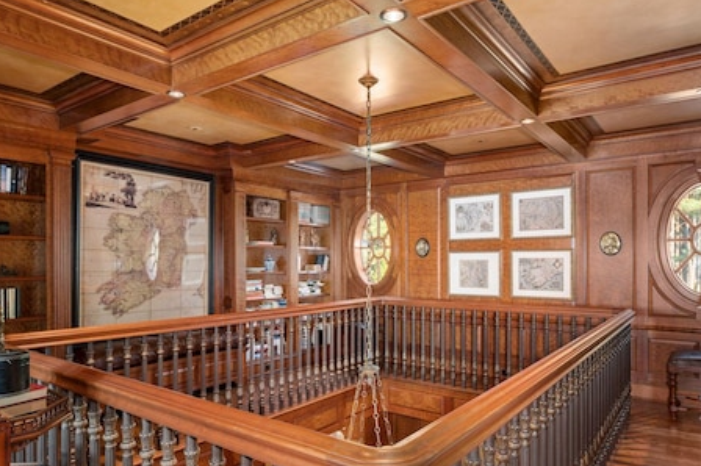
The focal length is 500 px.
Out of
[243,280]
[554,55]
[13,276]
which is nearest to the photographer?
[554,55]

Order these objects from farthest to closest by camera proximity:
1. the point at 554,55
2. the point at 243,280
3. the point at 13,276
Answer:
1. the point at 243,280
2. the point at 13,276
3. the point at 554,55

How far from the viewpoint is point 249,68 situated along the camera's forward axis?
319cm

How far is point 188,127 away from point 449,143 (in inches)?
122

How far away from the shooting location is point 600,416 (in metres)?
3.02

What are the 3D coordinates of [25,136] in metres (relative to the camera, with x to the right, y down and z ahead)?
(-2.93, -0.86, 4.58)

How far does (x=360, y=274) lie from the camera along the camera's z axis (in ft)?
26.3

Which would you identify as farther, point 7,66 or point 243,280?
point 243,280

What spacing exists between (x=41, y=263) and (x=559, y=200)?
583 centimetres

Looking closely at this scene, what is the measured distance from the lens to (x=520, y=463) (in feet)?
5.63

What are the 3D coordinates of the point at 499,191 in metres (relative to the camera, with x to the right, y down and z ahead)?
(2.02, -0.55, 6.72)

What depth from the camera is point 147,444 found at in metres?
1.53

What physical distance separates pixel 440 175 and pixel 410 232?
97 centimetres

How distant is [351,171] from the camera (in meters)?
8.00

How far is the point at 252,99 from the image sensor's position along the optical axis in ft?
13.9

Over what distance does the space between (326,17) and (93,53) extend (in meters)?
1.49

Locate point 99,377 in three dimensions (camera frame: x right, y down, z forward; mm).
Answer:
(-898, 520, 1758)

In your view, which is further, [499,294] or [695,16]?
[499,294]

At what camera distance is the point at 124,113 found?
4.20 m

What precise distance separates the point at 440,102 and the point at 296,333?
253cm

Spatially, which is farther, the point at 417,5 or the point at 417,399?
the point at 417,399

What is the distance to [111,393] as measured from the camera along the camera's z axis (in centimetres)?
164

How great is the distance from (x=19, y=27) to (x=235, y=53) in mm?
1149
